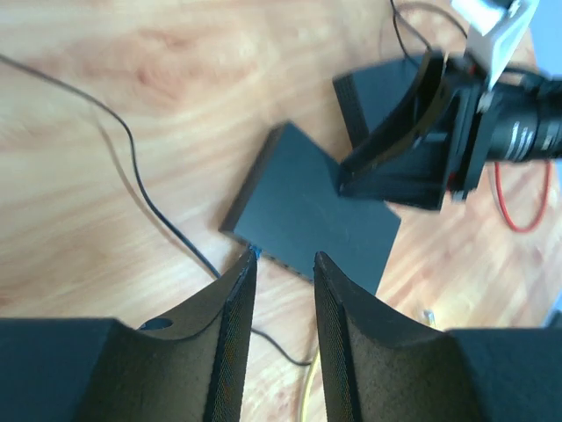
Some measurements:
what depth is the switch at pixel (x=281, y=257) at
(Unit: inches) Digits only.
10.3
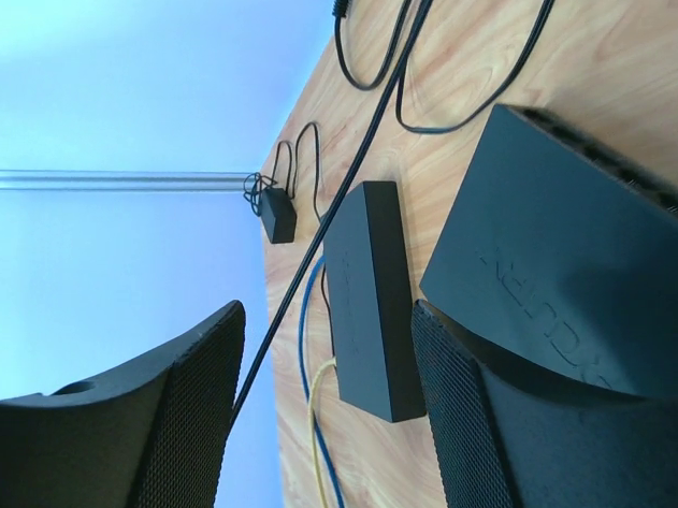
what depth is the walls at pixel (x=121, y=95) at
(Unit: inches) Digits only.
18.6
